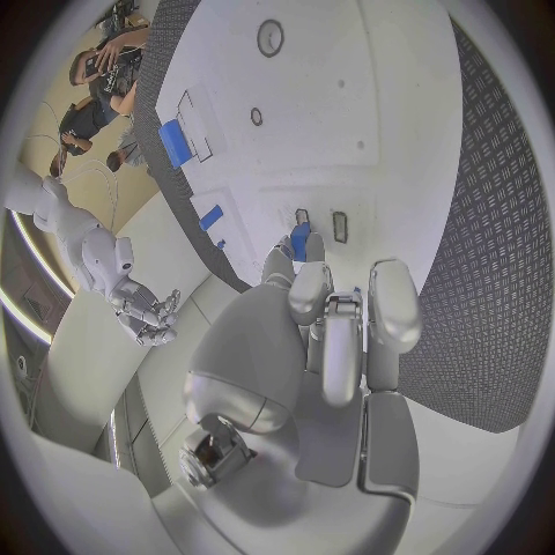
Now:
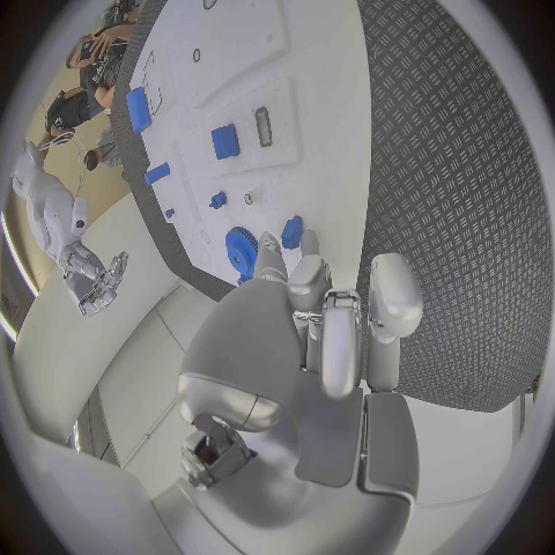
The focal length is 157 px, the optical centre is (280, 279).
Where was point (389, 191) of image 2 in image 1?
[430, 291]
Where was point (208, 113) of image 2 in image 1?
[272, 183]
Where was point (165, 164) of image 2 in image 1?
[217, 207]
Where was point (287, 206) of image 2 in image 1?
[348, 281]
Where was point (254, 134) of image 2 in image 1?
[327, 227]
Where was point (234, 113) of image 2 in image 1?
[305, 200]
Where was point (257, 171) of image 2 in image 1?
[324, 251]
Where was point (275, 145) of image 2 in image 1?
[347, 244]
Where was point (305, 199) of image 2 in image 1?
[364, 282]
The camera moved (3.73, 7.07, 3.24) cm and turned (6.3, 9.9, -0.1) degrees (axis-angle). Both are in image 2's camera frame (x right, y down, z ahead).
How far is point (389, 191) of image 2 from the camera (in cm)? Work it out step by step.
In image 1: (430, 291)
Lens distortion: too large to triangulate
Depth by eye ≈ 8.8 cm
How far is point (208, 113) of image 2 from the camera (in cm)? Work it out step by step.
In image 1: (272, 183)
Lens distortion: too large to triangulate
Depth by eye ≈ 11.0 cm
